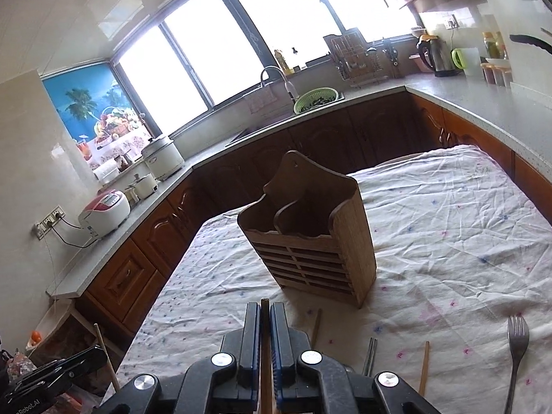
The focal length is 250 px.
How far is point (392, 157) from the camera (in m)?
1.22
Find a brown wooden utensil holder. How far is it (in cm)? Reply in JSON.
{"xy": [307, 228], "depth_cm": 29.8}
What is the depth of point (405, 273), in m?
0.29
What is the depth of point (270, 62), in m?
1.64
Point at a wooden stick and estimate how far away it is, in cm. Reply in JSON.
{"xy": [425, 361], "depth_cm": 19.5}
